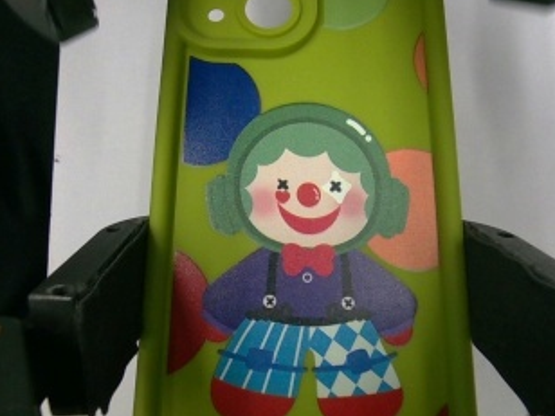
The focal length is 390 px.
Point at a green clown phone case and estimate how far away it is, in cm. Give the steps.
Location: (307, 330)
Edges: (152, 210), (458, 210)
Apparent size = 458 − 152 = 306 px
Real size ≈ 6.4 cm
Depth = focal length × real size / apparent size = 390 × 6.4 / 306 = 8.2 cm
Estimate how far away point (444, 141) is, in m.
0.084
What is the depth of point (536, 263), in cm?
6.6
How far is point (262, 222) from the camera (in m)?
0.083
